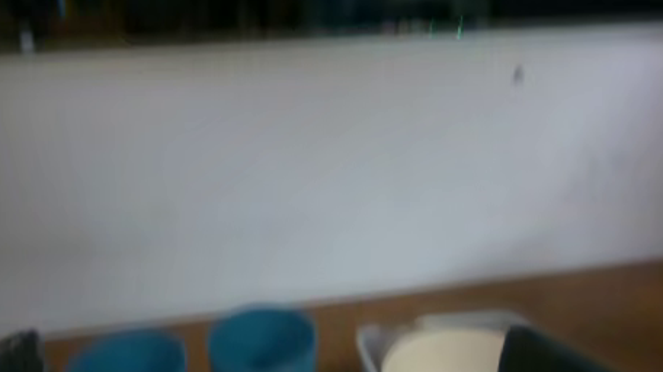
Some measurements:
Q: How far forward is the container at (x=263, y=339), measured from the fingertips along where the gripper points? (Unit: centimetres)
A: The container at (x=263, y=339) lies ahead of the gripper tips, along the gripper axis, by 25 centimetres.
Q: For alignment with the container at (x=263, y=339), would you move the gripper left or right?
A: The side of the gripper that the container at (x=263, y=339) is on is the left.
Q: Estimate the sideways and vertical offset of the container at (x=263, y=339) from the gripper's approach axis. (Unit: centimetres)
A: To center the container at (x=263, y=339) on the tool axis, the gripper moves 1 centimetre left and 24 centimetres down.
